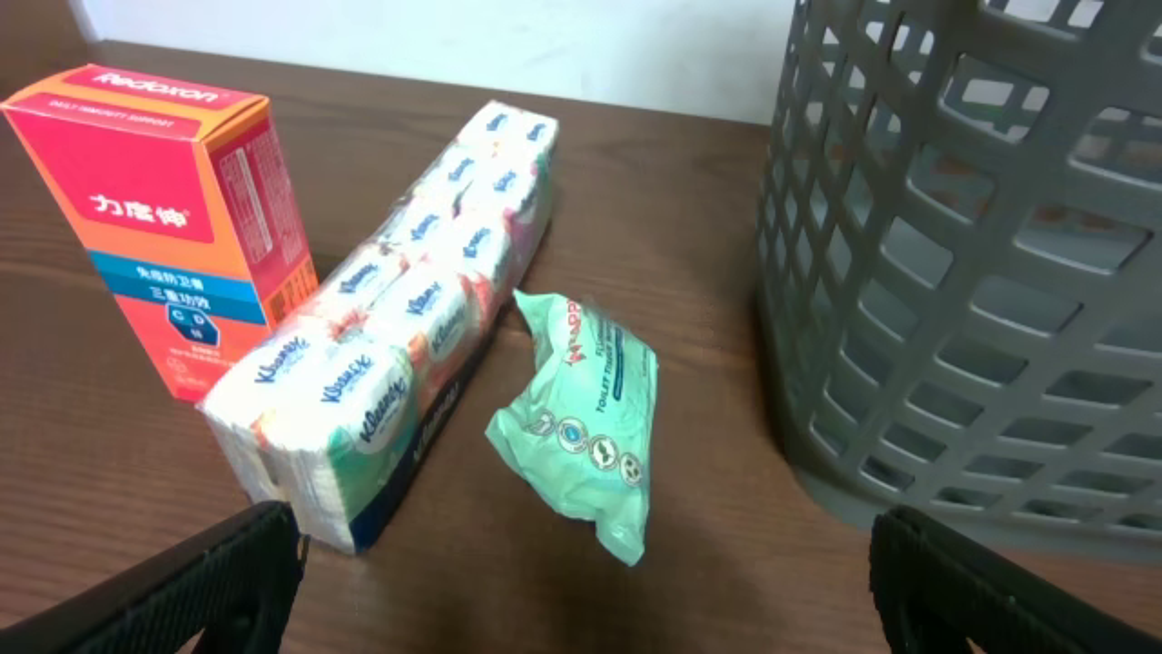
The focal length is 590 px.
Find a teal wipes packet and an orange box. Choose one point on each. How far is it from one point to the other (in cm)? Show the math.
Teal wipes packet: pixel (571, 433), depth ≈ 22.9 cm
Orange box: pixel (155, 153), depth ≈ 18.6 cm
Offset in the image plane ≈ 16.3 cm
Depth offset = 22.9 − 18.6 = 4.3 cm
Distance = √(offset in the image plane² + depth offset²) = √(16.3² + 4.3²) = 16.9 cm
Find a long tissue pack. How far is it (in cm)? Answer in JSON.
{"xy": [329, 407], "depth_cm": 20.0}
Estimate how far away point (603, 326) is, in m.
0.270
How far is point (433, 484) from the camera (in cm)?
26.0
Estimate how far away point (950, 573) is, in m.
0.074
